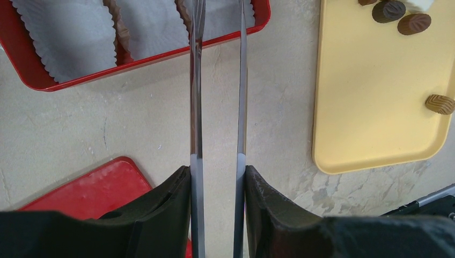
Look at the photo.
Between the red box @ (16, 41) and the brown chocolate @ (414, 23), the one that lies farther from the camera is the brown chocolate.
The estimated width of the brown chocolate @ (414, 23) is 2.3 centimeters.
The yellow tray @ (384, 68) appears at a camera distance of 30.0 centimeters.
